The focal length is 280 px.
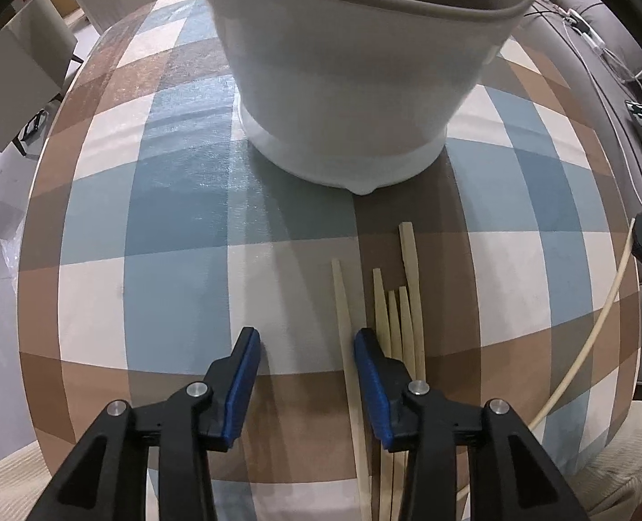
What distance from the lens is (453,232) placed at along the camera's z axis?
137 millimetres

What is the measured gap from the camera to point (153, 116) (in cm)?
14.5

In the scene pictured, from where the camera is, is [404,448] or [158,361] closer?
[404,448]

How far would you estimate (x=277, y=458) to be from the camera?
110mm

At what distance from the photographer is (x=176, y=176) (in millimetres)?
136

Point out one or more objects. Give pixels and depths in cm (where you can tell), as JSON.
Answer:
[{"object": "checked tablecloth", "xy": [171, 196], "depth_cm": 13.4}, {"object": "chair", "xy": [8, 96]}, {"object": "white utensil holder", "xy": [352, 74], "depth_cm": 6.2}]

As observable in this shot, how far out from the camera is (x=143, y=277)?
12.5cm

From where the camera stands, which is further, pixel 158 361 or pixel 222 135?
pixel 222 135

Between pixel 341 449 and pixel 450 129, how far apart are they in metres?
0.20

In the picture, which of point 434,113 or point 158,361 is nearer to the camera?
point 434,113

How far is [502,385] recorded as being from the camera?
121mm

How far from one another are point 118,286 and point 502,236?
22.0 cm

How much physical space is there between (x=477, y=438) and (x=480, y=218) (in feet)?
0.39

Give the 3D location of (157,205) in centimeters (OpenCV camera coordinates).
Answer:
(-8.9, -3.1, 13.3)

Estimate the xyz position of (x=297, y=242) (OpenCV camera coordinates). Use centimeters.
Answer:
(-1.1, -0.9, 13.2)

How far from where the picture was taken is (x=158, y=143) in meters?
0.14

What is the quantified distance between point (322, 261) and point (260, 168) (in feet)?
0.19

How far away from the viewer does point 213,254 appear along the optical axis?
0.422 ft
